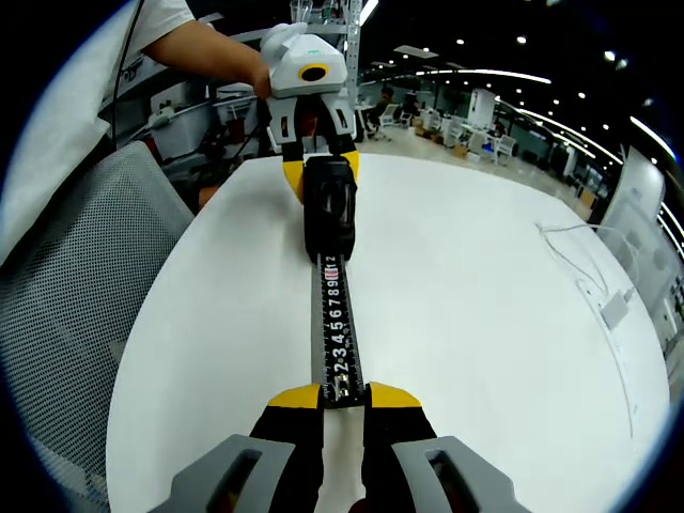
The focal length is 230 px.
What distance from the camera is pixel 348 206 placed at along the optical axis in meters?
0.182

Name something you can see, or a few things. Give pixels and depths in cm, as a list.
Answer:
- case (328, 208): 17.8 cm
- blade (335, 326): 14.6 cm

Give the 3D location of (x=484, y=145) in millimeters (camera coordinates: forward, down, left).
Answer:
(2935, -2203, -2454)

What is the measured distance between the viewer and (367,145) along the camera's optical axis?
111.86 inches

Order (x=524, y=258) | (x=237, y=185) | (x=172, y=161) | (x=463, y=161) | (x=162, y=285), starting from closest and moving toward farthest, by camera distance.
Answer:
1. (x=162, y=285)
2. (x=524, y=258)
3. (x=237, y=185)
4. (x=172, y=161)
5. (x=463, y=161)

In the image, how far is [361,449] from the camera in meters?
0.102

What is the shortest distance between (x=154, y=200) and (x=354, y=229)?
27.5 centimetres

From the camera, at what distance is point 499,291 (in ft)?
0.650

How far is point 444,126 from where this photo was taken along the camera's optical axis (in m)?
3.043

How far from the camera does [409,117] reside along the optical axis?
3.887 metres

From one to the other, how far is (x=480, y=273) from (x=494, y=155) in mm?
4241

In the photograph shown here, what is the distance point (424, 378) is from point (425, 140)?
14.956 feet

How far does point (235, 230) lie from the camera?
240 mm

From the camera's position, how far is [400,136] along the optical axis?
11.633ft

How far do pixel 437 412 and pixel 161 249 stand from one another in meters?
0.345

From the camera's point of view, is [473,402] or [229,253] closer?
[473,402]

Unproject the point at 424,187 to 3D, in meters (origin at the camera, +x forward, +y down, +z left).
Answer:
(0.361, -0.149, -0.142)

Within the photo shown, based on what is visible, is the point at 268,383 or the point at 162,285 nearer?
the point at 268,383
